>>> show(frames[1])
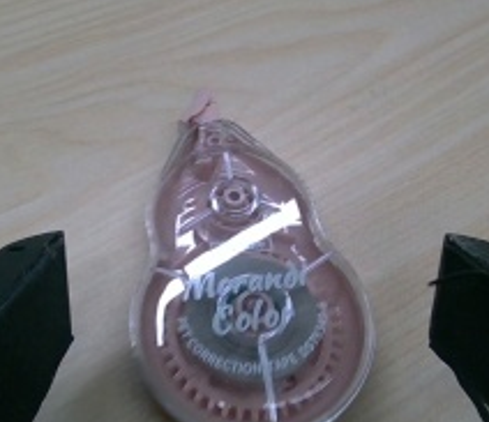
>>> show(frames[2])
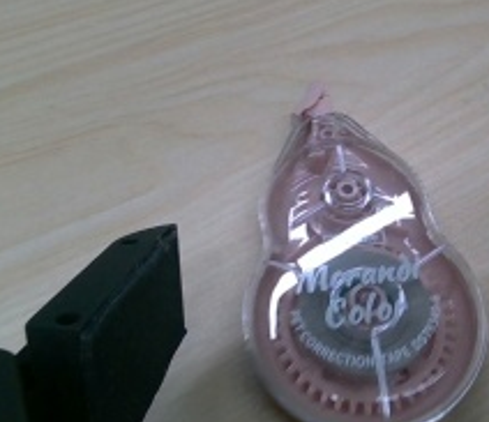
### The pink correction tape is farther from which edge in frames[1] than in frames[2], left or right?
right

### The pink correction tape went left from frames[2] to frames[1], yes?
yes

